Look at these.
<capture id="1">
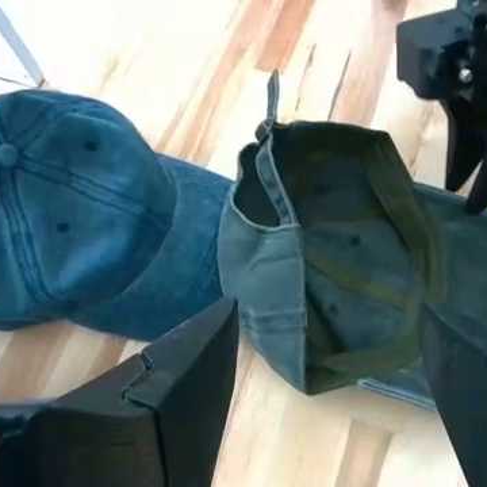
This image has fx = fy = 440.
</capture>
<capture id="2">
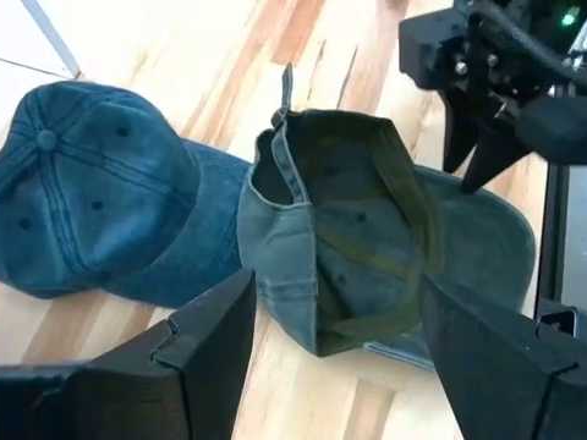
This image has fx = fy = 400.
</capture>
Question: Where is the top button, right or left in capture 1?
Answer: left

